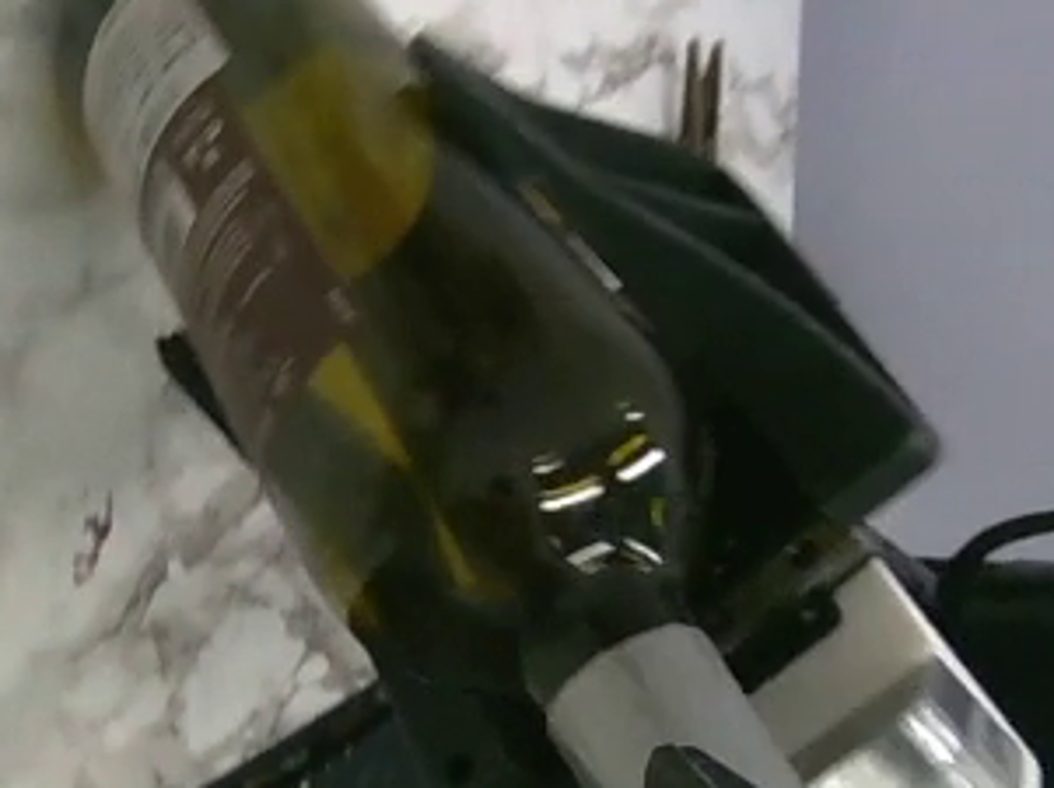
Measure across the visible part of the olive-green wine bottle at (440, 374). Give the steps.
Actual size ≈ 6.8 cm
Edge pixels: (261, 474), (604, 284)
Size in the image = √((604 - 261)² + (474 - 284)²) = 392 px
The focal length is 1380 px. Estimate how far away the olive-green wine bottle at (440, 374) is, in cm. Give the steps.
Distance from the camera = focal length × actual size / size in the image = 1380 × 6.8 / 392 = 23.9 cm
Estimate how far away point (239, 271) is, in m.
0.26
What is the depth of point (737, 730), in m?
0.20
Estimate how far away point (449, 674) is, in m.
0.23
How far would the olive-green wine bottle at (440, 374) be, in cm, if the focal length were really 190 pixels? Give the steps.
Distance from the camera = focal length × actual size / size in the image = 190 × 6.8 / 392 = 3.3 cm
